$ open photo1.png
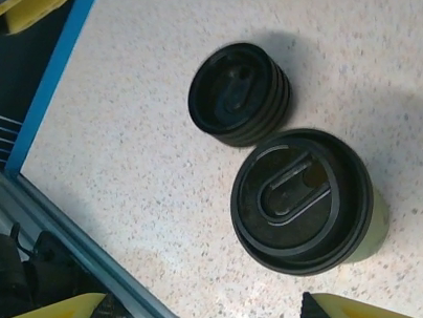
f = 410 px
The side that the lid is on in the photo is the right.
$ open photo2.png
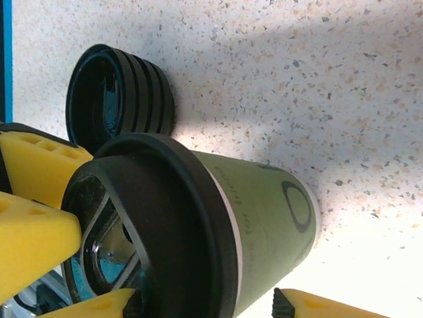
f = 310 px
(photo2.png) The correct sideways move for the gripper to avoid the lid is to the right.
